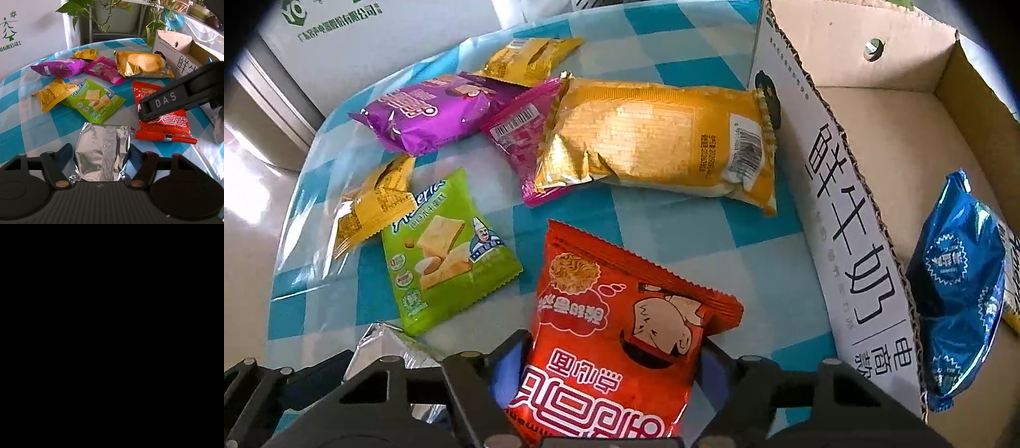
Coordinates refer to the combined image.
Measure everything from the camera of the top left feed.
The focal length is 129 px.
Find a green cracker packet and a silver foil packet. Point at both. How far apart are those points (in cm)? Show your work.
Green cracker packet: pixel (94, 101), depth ≈ 19.1 cm
Silver foil packet: pixel (101, 146), depth ≈ 12.4 cm
Offset across the image ≈ 5.2 cm
Depth offset = 19.1 − 12.4 = 6.7 cm
Straight-line distance = √(offset across the image² + depth offset²) = √(5.2² + 6.7²) = 8.5 cm
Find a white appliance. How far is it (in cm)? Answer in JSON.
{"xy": [6, 43], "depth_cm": 28.5}
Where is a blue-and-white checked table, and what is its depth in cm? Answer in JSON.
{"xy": [36, 124], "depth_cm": 18.4}
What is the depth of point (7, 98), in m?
0.226
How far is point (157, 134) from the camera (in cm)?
14.5
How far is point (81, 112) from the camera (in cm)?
17.7
